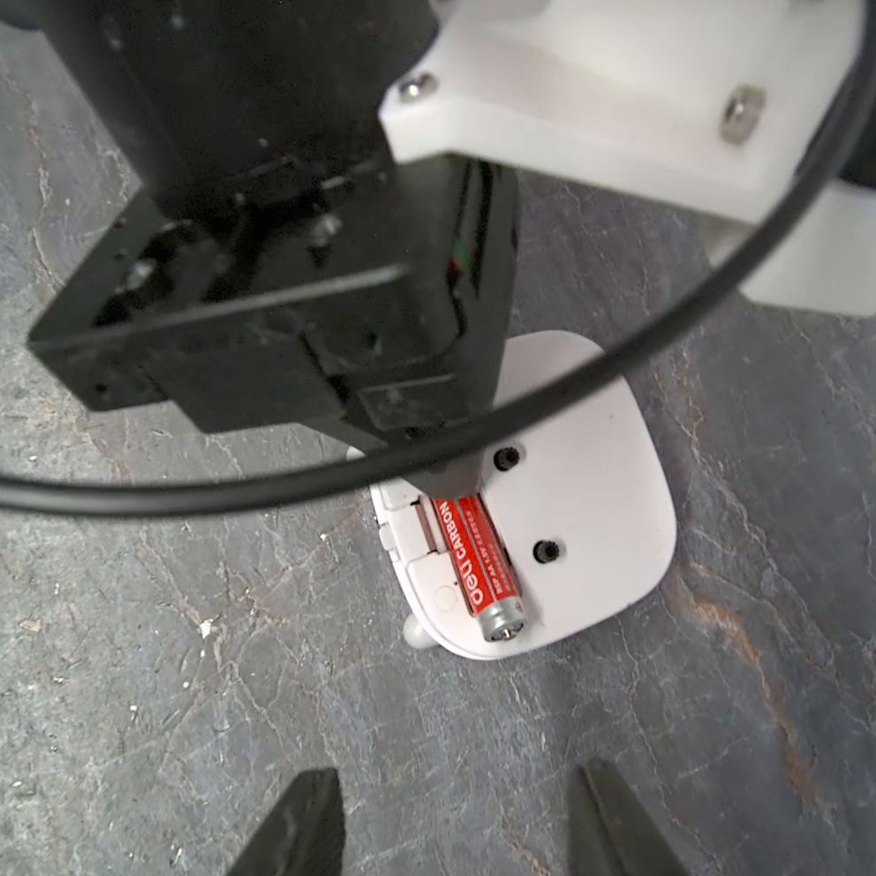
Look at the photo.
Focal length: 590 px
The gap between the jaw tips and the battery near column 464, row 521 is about 9.8 centimetres.
